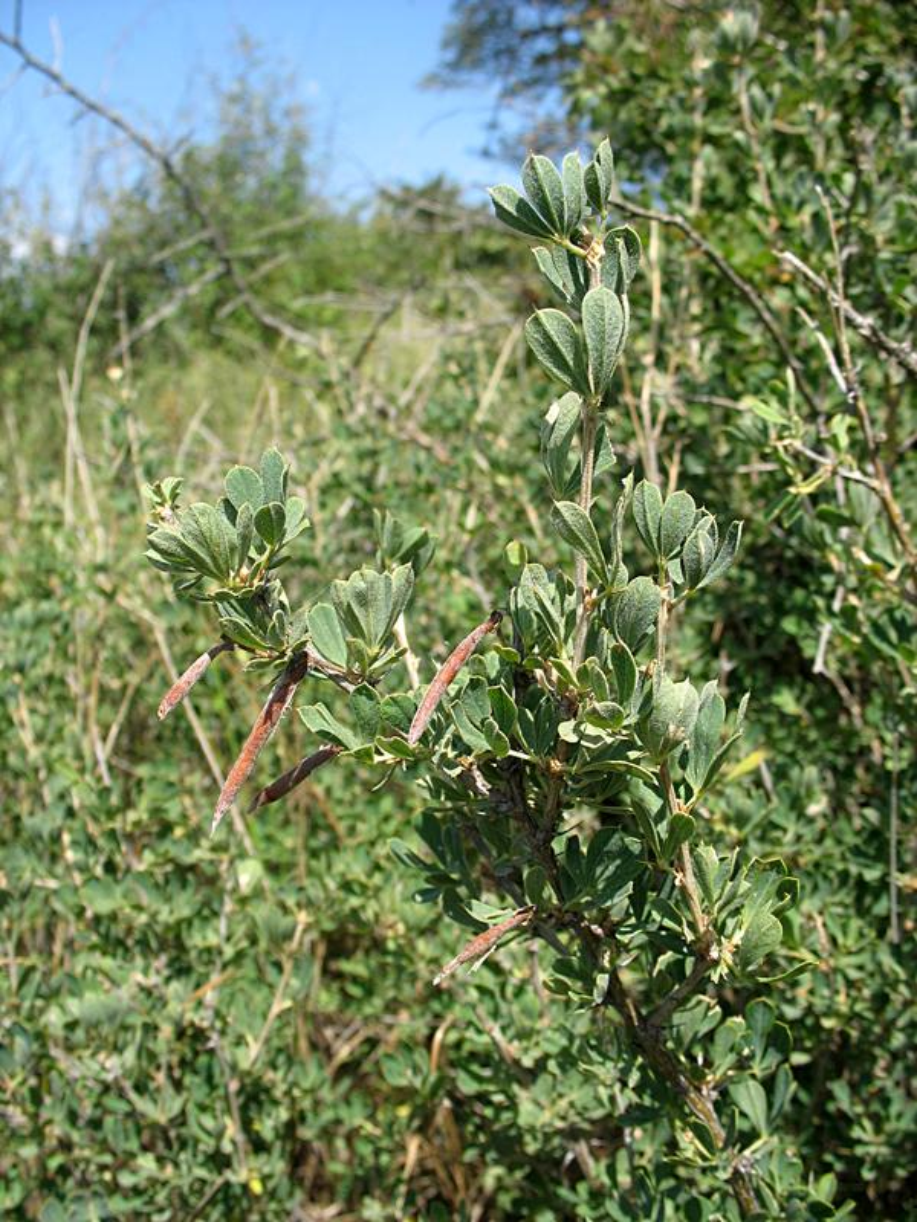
**Question:** Camera distance of the plant stem @ (586, 469)? I need it in inches. Digits only.
**Answer:** 11.9

**Question:** Would you say the brown seed pod @ (260, 733) lies more than 20in from where the camera is? Yes or no?
**Answer:** No.

**Question:** The green leaf @ (705, 735) is how far from the camera? I need it in inches. Digits only.
**Answer:** 12.1

**Question:** In this picture, how far from the camera is pixel (570, 889)? I need it in inches. Digits only.
**Answer:** 12.7

**Question:** Please tell me the depth of pixel (621, 924) as seen from the camera. I need it in inches. Digits only.
**Answer:** 13.1

**Question:** Please tell me the depth of pixel (245, 538) as seen from the camera. I need it in inches. Digits only.
**Answer:** 11.9

